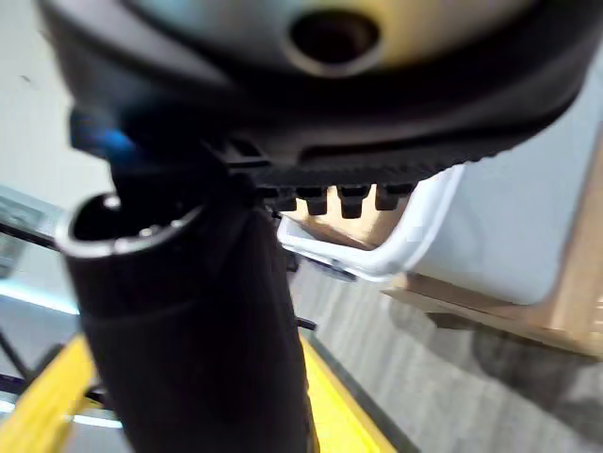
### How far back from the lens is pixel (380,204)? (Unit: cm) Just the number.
12.2

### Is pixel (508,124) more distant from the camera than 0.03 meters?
Yes.

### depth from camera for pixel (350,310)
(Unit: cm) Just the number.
100.5

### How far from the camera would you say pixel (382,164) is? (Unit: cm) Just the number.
6.3

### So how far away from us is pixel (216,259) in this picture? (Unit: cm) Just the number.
5.5

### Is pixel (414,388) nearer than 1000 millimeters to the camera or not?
Yes.

